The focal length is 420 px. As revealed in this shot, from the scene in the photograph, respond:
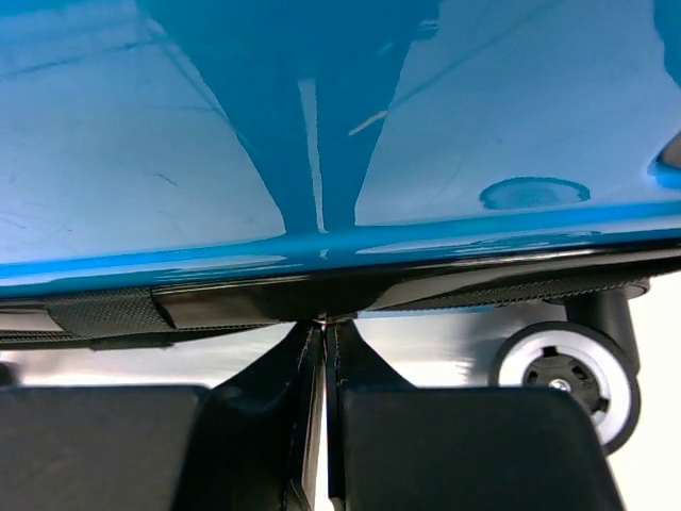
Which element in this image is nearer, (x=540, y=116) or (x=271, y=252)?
(x=540, y=116)

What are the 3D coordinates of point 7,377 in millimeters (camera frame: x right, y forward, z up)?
(-209, 259, -74)

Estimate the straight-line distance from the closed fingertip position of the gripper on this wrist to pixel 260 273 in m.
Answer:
0.051

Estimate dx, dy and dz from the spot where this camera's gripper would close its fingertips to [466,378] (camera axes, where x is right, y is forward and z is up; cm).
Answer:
(6.8, 6.5, -4.2)

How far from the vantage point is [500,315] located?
0.221 m

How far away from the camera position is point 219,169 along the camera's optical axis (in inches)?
2.75

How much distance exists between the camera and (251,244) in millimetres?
92

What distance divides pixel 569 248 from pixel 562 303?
128 mm

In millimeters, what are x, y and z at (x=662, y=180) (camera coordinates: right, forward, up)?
(59, 77, 15)

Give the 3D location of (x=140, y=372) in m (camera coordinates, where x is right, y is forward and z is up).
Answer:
(-0.119, 0.247, -0.067)

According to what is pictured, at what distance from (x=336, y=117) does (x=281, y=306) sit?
0.201 feet

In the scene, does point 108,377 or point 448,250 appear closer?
point 448,250

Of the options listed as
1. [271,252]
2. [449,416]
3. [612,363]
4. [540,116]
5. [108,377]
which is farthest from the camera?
[108,377]

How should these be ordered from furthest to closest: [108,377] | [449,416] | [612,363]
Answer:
1. [108,377]
2. [612,363]
3. [449,416]

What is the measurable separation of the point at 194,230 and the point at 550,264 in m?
0.080

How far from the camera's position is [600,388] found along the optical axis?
165 millimetres

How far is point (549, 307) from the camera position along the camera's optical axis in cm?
21.6

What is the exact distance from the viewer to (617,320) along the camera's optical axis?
0.179 meters

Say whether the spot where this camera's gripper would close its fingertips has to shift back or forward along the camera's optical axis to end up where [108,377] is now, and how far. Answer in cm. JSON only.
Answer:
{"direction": "forward", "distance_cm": 10.0}

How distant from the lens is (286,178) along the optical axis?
0.073 metres

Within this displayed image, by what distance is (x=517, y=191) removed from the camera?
7.9 centimetres

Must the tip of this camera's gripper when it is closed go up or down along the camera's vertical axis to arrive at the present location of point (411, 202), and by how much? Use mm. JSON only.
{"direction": "up", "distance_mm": 30}

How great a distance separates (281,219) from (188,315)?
0.046 meters

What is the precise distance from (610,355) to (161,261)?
16.8 cm

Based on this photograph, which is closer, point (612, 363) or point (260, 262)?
point (260, 262)

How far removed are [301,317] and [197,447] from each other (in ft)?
0.274

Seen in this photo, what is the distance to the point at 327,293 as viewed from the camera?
10.6 centimetres
